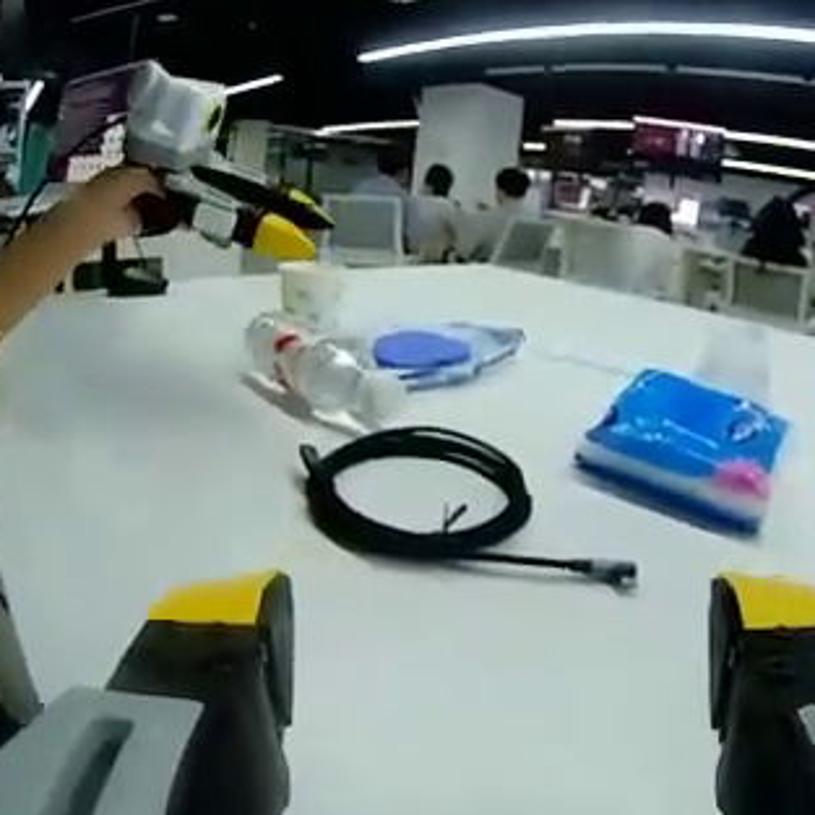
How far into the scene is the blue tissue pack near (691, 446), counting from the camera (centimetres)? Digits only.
32.7
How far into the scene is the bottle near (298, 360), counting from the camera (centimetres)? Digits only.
39.9
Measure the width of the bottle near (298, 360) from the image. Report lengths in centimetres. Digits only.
4.9
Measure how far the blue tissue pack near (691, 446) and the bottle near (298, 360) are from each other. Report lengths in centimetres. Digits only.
28.4
